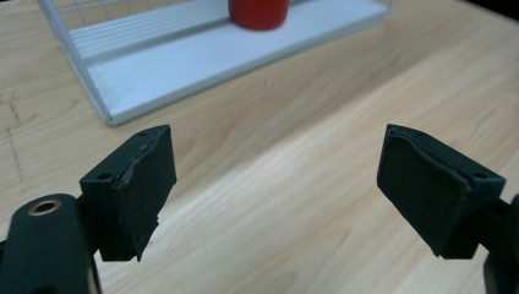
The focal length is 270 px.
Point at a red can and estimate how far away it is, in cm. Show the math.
Position in the image: (257, 14)
Opposite edges: (229, 15), (285, 15)
Size in pixels = 285 - 229 = 56 px
Actual size ≈ 7.3 cm
Distance = focal length * actual size / size in pixels = 270 * 7.3 / 56 = 35.2 cm
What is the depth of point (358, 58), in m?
0.342
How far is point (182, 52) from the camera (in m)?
0.301
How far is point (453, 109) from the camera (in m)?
0.295
